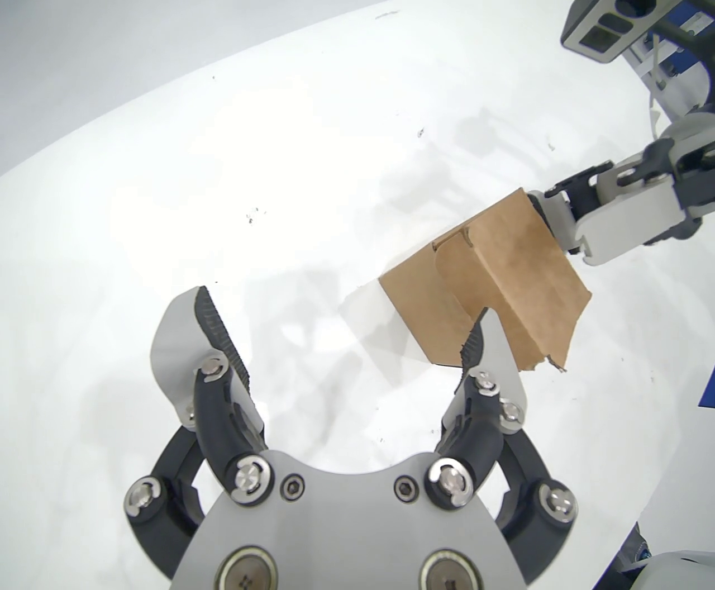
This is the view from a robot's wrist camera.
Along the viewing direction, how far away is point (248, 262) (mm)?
195
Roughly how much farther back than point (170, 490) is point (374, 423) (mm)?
125
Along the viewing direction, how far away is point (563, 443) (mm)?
228
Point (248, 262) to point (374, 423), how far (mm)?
151
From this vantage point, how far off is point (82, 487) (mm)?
149
